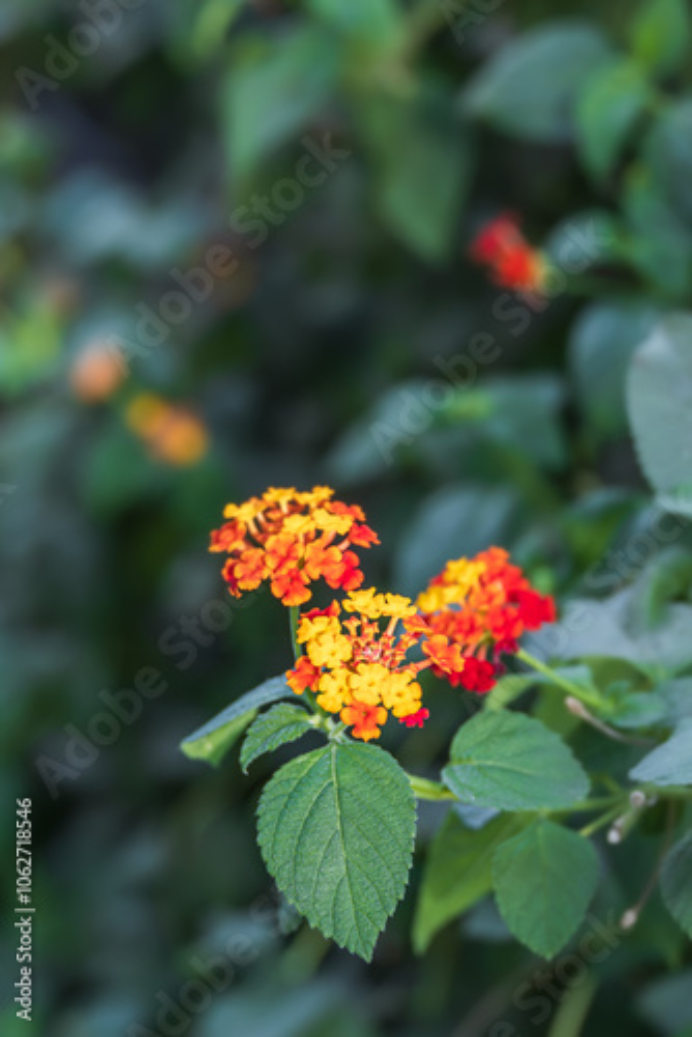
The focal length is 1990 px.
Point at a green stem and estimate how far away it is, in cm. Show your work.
Position in the image: (560, 681)
Edges: (519, 652), (601, 706)
Size in pixels = √((601 − 519)² + (706 − 652)²) = 98 px
Real size ≈ 2.0 cm
Distance from the camera = focal length × real size / size in pixels = 1990 × 2.0 / 98 = 40.6 cm
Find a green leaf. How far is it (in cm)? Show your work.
Position in the image: (340, 838)
Edges: (332, 743), (353, 953)
Size in pixels = √((353 − 332)² + (953 − 743)²) = 211 px
Real size ≈ 3.7 cm
Distance from the camera = focal length × real size / size in pixels = 1990 × 3.7 / 211 = 34.9 cm
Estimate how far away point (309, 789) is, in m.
0.358
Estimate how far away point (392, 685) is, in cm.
35.4
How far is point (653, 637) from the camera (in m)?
0.441
